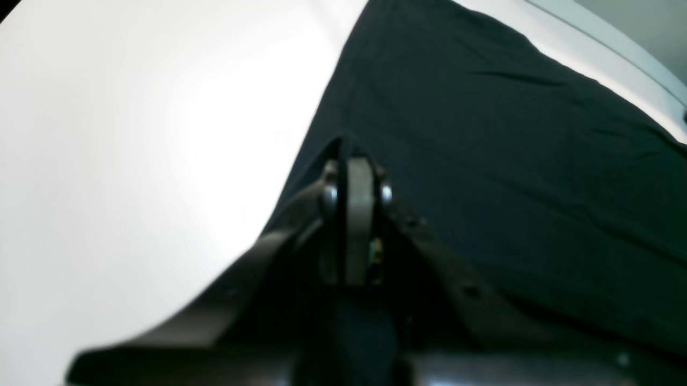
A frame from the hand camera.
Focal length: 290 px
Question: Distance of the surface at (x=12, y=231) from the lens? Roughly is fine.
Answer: Roughly 16 centimeters.

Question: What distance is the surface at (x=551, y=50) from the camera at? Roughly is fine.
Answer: That's 36 centimeters.

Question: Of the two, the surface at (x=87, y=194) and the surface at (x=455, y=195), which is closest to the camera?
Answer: Closer: the surface at (x=87, y=194)

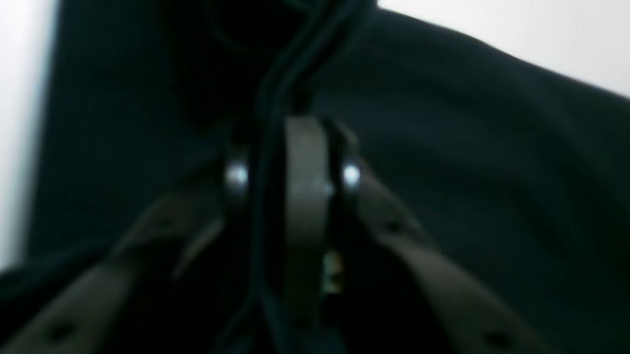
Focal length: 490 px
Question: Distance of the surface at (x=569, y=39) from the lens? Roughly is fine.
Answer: Roughly 26 centimeters.

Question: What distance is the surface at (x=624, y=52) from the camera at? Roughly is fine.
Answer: That's 28 centimeters.

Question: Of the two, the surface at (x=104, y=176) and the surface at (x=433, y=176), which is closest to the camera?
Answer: Closer: the surface at (x=104, y=176)

